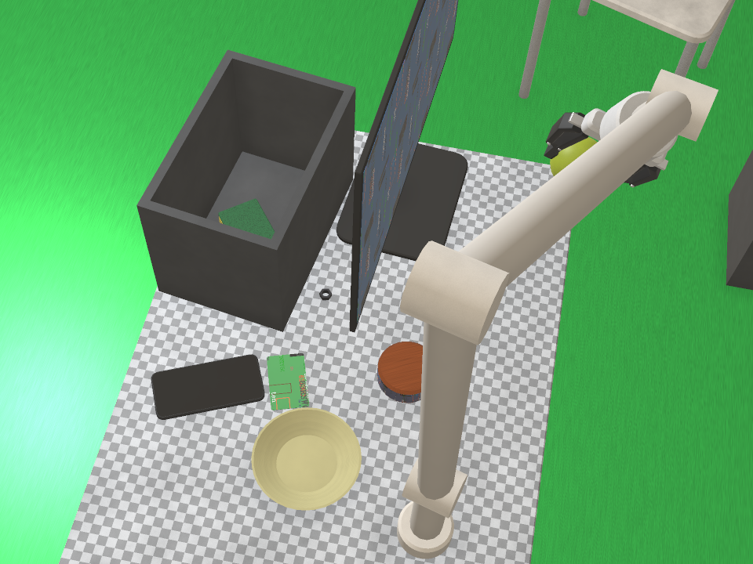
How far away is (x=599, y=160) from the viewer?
0.941 m

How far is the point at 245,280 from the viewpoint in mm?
1510

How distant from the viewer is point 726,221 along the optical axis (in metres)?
2.832

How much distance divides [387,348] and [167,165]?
40.0 cm

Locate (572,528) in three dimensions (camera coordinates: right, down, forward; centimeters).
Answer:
(43.0, 54.0, 238.2)

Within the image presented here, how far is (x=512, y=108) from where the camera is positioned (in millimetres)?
3007

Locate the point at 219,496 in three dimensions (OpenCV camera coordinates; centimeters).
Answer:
(-21.2, 28.9, 146.6)

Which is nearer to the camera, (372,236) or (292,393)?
(372,236)

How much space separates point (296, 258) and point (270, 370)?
16.8cm

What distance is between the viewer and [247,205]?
167.2 centimetres

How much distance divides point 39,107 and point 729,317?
1.884 m

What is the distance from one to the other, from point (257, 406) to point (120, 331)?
1.149 metres

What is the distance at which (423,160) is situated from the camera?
1766 mm

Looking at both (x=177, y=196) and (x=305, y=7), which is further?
(x=305, y=7)

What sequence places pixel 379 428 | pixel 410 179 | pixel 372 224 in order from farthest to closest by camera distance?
pixel 410 179 → pixel 379 428 → pixel 372 224

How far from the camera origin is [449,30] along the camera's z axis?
1.727m

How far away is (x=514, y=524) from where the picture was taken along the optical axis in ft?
4.792

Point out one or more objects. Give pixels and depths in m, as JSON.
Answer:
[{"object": "plate", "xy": [306, 458], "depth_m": 1.495}, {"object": "phone", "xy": [207, 387], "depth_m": 1.541}]
